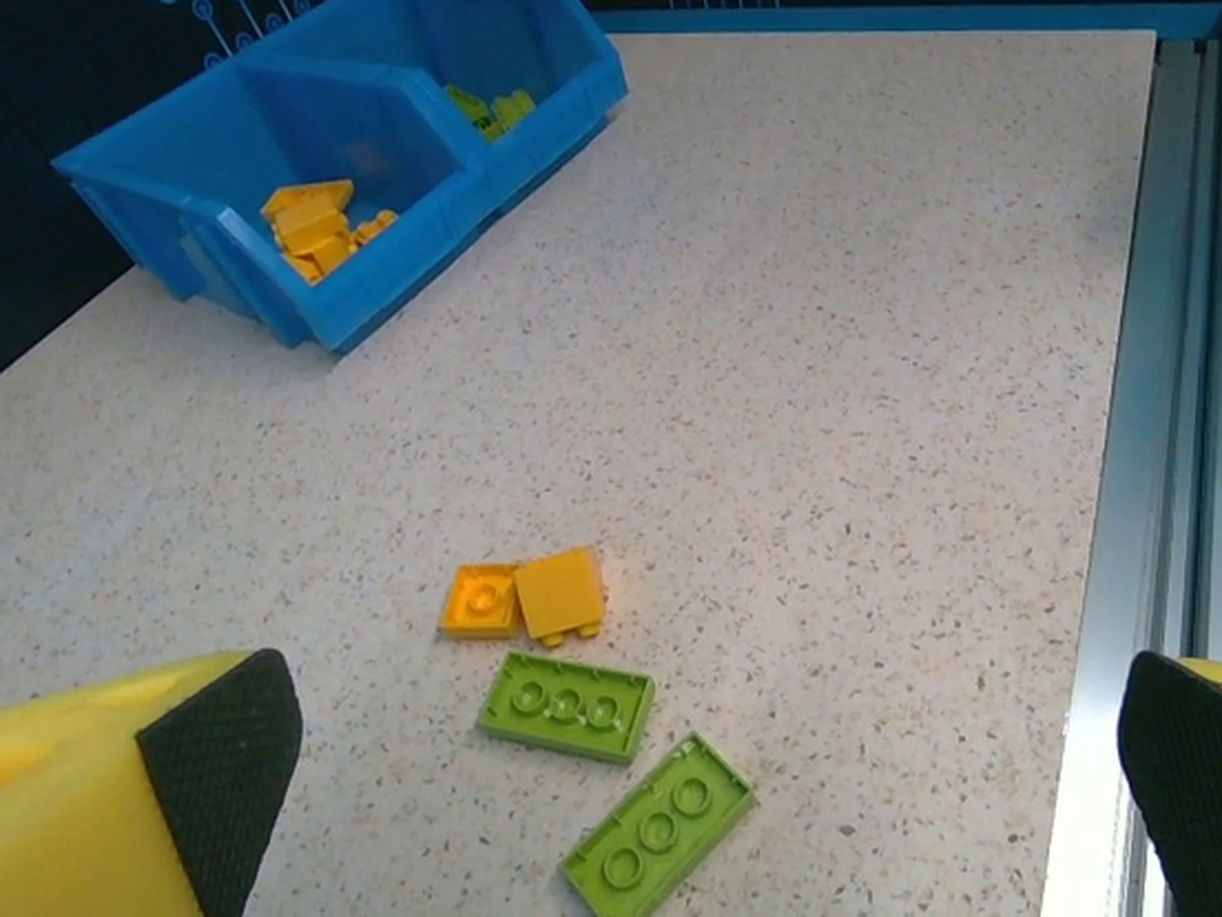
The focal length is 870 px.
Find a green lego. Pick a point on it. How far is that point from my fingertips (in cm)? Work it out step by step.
Where the fingertips would meet: pixel (706, 701), depth ≈ 9.3 cm
Green lego: pixel (687, 805), depth ≈ 30.3 cm
Forward = object depth − fingertip depth = 30.3 − 9.3 = 21.0 cm
Right of the fingertips ≈ -0.4 cm
Down from the fingertips ≈ 11.4 cm
Straight-line distance = √(forward² + right² + down²) = √(21.0² + (-0.4)² + 11.4²) = 23.9 cm
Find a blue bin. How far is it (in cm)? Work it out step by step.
Position in the image: (337, 96)
Edges: (160, 278), (594, 25)
Span in the image = √((594 − 160)² + (278 − 25)²) = 502 px
Physical span ≈ 35.8 cm
Distance from the camera = focal length × physical span / span in the image = 870 × 35.8 / 502 = 62.0 cm
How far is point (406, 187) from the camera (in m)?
0.62
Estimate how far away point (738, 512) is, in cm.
39.6
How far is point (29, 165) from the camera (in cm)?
61.2
